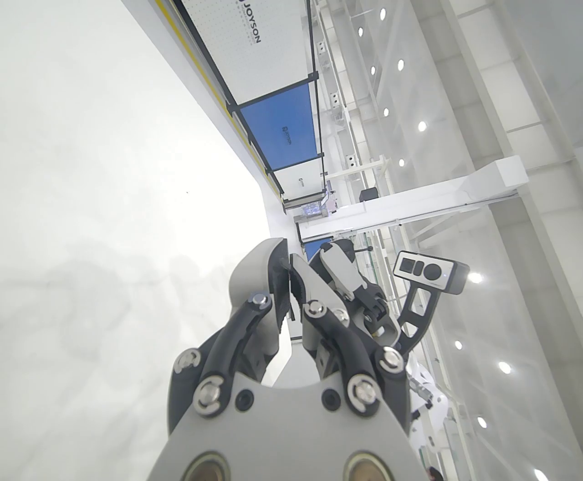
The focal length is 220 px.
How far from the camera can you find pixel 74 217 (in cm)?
15.7

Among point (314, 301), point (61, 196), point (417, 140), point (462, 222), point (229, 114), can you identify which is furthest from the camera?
point (417, 140)

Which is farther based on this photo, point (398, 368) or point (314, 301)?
point (314, 301)

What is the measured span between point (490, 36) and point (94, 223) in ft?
13.74

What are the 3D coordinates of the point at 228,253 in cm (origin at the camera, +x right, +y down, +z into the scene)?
(-11.3, 0.1, 41.1)

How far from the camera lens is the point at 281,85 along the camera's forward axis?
178.9 cm

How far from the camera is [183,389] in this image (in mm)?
66

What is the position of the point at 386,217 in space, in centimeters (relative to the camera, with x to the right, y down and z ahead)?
(140.9, -49.1, 289.0)

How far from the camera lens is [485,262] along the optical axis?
9.082 ft

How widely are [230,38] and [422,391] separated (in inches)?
85.04

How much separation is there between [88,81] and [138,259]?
17.5cm

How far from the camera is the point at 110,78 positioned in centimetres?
21.1

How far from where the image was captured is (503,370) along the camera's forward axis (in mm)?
2676

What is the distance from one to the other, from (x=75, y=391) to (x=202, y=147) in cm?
38.3

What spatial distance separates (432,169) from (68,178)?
4257mm

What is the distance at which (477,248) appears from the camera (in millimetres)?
2859

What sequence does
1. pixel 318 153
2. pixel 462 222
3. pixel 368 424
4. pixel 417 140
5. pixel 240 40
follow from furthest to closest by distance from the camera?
1. pixel 417 140
2. pixel 462 222
3. pixel 318 153
4. pixel 240 40
5. pixel 368 424

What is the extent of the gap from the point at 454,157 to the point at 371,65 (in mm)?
3066

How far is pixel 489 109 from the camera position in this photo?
7.440 feet

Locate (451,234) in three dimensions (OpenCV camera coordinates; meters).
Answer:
(2.659, -0.297, 3.287)

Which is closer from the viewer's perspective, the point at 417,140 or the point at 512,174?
the point at 512,174

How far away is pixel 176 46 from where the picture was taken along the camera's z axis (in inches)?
50.03

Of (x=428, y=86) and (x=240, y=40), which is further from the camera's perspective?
(x=428, y=86)
